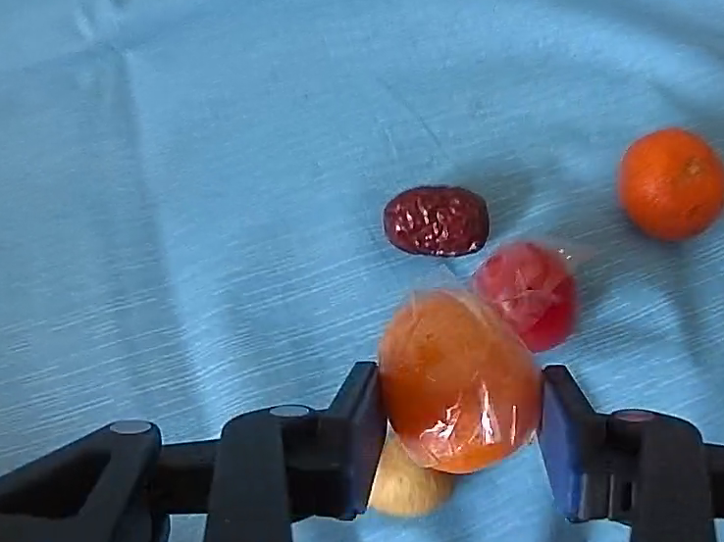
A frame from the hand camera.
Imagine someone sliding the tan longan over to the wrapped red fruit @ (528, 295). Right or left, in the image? Right
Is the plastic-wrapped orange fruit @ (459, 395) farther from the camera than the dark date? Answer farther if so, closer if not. Closer
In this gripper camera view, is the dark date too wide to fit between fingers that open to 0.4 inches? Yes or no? Yes
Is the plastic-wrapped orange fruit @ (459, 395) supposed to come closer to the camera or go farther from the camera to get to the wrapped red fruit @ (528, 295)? Farther
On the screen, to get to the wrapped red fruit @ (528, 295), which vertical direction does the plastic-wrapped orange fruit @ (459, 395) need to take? Up
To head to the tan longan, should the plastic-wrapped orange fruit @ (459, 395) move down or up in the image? Down
